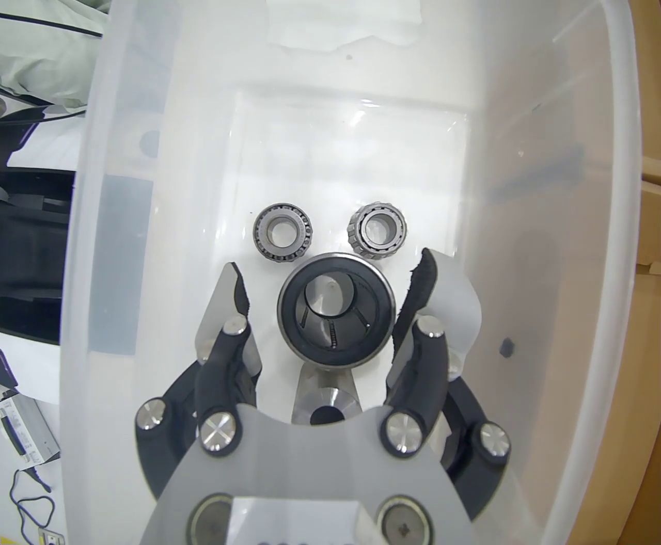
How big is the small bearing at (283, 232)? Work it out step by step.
True size ≈ 3.8 cm
Edges: (253, 232), (312, 232)
Apparent size = 312 − 253 = 59 px
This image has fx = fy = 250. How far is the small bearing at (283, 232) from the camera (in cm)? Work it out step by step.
Depth = focal length × true size ÷ apparent size = 250 × 3.8 ÷ 59 = 16.1 cm
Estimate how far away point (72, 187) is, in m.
0.446
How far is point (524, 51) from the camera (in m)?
0.111
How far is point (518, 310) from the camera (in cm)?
11.6
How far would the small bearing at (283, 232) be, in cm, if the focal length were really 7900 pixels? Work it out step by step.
Depth = focal length × true size ÷ apparent size = 7900 × 3.8 ÷ 59 = 508.8 cm
